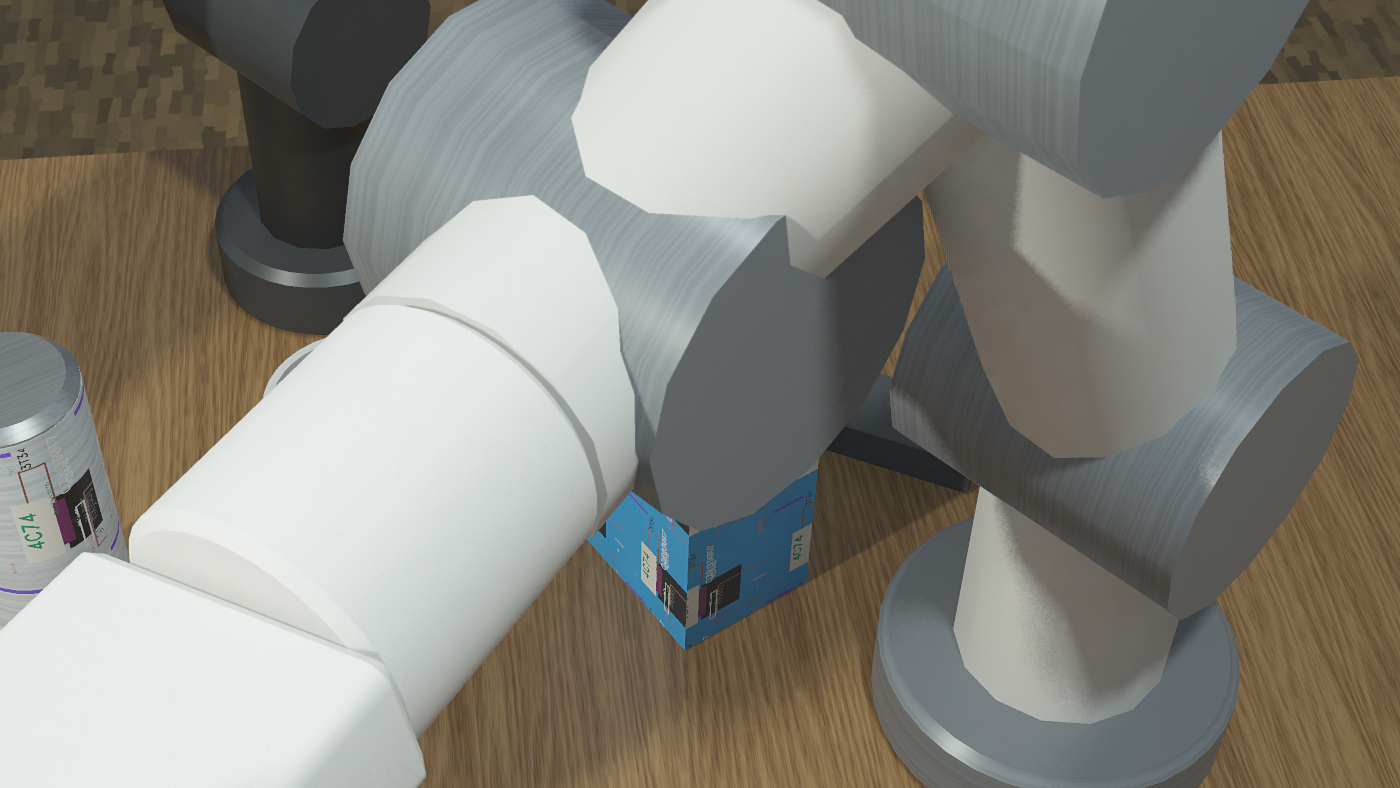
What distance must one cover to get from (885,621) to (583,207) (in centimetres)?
31.5

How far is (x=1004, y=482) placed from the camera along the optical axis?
634 mm

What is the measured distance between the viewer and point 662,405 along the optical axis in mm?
454

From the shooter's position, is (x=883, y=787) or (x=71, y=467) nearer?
(x=71, y=467)

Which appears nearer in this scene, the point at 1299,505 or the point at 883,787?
the point at 883,787

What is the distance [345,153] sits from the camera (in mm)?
837

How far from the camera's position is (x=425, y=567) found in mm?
416

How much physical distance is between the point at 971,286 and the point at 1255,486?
0.446 feet

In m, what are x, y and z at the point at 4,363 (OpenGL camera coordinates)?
(-0.227, 0.010, -0.677)

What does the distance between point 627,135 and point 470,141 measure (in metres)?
0.044

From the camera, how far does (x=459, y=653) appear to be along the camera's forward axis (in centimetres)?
42.6

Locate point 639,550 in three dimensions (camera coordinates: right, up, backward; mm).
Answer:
(-22, -58, -766)

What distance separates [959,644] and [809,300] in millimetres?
280

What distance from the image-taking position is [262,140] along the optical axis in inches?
32.81

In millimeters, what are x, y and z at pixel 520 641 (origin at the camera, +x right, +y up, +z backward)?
(-67, -92, -771)

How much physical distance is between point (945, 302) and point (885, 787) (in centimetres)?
19.6

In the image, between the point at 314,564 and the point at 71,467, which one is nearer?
the point at 314,564

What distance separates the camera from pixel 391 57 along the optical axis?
0.811 m

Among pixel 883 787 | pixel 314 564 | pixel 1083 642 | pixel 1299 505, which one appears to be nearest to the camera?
pixel 314 564

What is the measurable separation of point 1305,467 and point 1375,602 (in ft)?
0.557

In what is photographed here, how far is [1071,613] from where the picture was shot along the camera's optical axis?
66.8 centimetres

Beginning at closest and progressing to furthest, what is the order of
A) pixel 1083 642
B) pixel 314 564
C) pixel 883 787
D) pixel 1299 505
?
pixel 314 564 → pixel 1083 642 → pixel 883 787 → pixel 1299 505

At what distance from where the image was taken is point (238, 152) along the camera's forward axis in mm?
965
